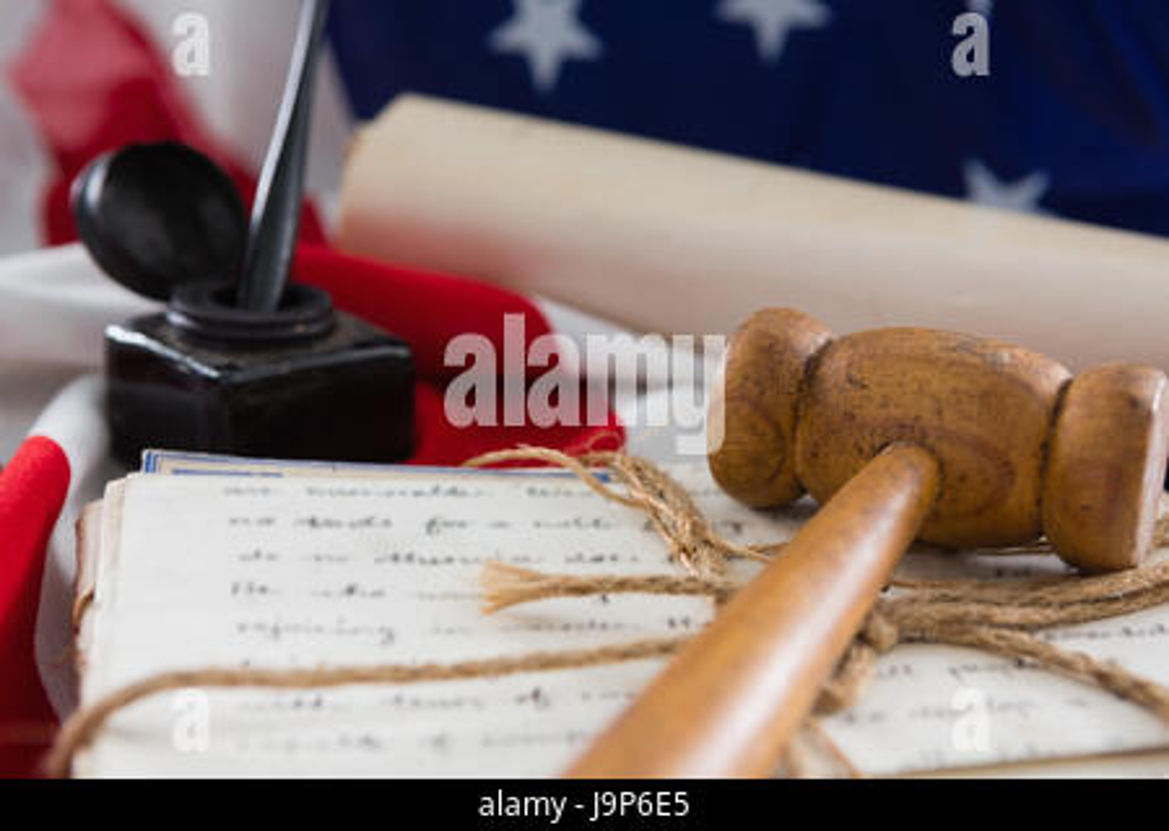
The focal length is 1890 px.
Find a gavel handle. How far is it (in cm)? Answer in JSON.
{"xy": [772, 637], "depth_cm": 32.2}
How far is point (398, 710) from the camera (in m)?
0.33
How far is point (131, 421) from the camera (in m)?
0.45
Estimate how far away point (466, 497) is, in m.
0.41
